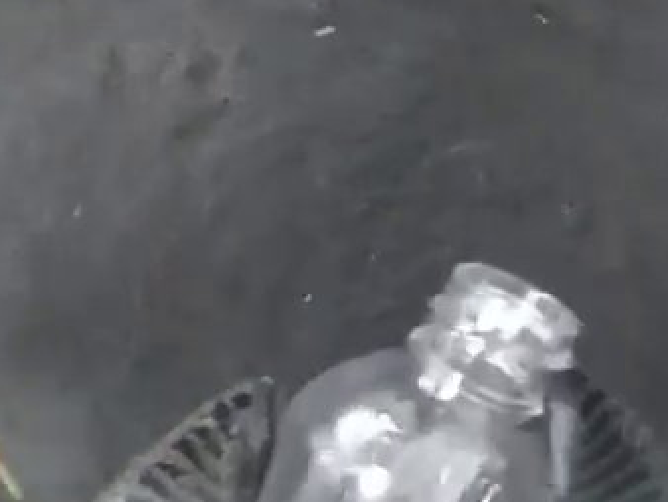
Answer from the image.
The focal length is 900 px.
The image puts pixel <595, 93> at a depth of 13.2cm.
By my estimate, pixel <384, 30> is 14.0cm from the camera.
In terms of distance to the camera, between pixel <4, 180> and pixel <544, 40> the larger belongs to pixel <4, 180>.
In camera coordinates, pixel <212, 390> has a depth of 15.5cm.
